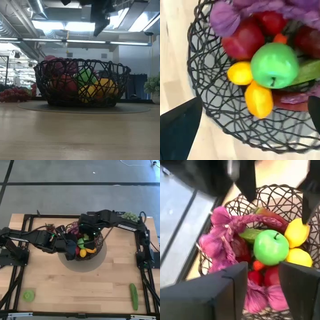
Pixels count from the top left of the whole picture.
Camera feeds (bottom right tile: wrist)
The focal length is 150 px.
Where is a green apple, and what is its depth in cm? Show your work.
Pixel: (271, 247)
Edge pixels: (253, 247), (289, 247)
Size in the image = 289 − 253 = 36 px
True size ≈ 7.8 cm
Depth = focal length × true size / size in the image = 150 × 7.8 / 36 = 32.5 cm
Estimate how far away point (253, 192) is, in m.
0.203
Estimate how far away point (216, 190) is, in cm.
8.2
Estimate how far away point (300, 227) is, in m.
0.328
